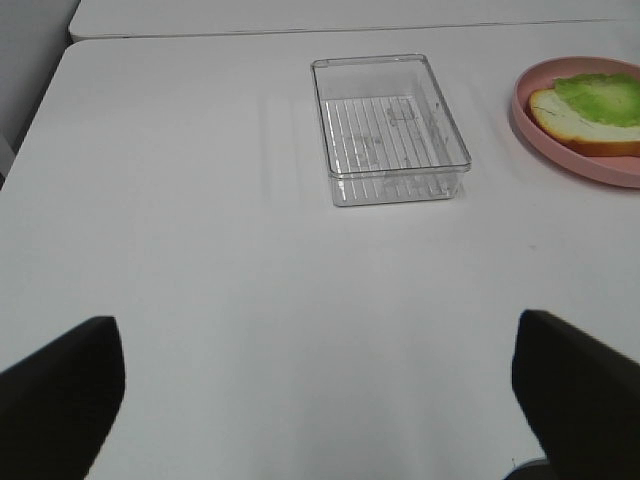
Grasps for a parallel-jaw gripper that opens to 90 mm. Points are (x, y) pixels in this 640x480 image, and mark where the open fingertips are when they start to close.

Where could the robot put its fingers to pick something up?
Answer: [[413, 125], [457, 117]]

